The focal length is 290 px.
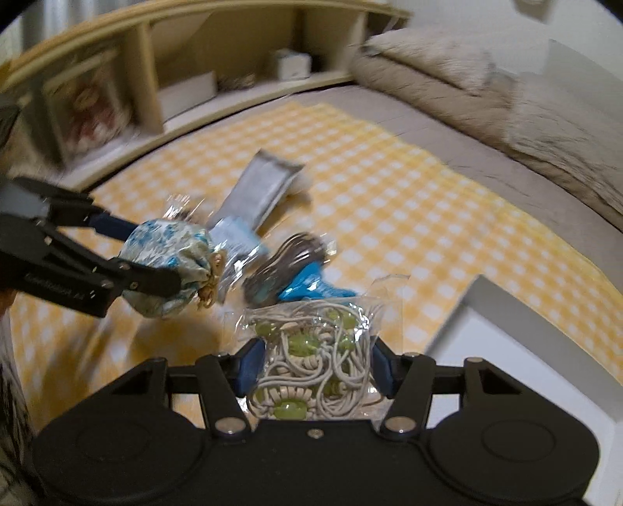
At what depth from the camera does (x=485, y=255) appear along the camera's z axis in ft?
1.192

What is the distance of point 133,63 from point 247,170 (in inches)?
14.98

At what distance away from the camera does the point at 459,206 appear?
0.430 m

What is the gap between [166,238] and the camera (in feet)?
0.597

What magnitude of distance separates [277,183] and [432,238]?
0.732 feet

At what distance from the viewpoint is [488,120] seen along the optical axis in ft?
1.968

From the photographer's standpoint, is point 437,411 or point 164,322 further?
point 164,322

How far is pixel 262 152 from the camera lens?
0.385 m

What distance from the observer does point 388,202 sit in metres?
0.427

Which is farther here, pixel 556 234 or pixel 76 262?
pixel 556 234

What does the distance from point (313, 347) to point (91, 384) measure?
0.265m

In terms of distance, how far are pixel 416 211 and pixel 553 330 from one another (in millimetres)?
263

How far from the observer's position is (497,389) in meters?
0.070

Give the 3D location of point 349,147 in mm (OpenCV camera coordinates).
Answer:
(59, -236, 519)

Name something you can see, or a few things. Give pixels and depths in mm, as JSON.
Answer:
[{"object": "white labelled packet", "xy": [233, 237], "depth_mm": 313}, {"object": "blue sachet", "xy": [311, 286], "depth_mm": 299}]

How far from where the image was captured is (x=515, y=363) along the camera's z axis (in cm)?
25.2

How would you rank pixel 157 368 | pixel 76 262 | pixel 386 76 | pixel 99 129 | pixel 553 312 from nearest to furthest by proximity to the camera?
1. pixel 157 368
2. pixel 76 262
3. pixel 553 312
4. pixel 99 129
5. pixel 386 76

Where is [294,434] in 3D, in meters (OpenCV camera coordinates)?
(-0.005, 0.035, 0.054)
